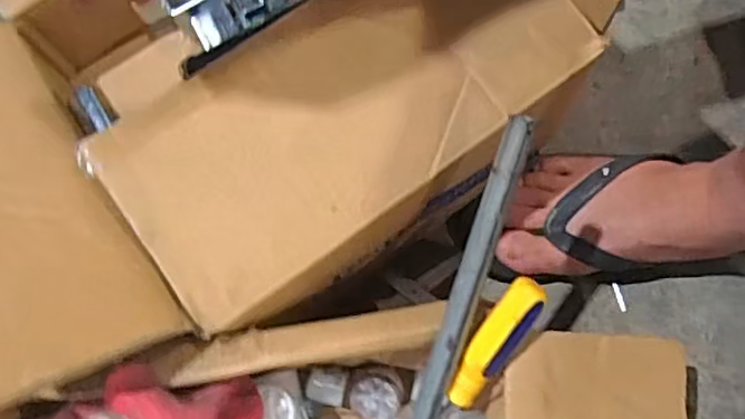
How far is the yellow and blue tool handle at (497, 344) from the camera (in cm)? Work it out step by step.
Endpoints: (538, 282), (450, 406)
Actual size ≈ 8.8 cm
Size in the image = √((538 − 450)² + (406 − 282)²) = 152 px
Focal length ≈ 670 px
Depth = focal length × actual size ÷ size in the image = 670 × 8.8 ÷ 152 = 38.8 cm
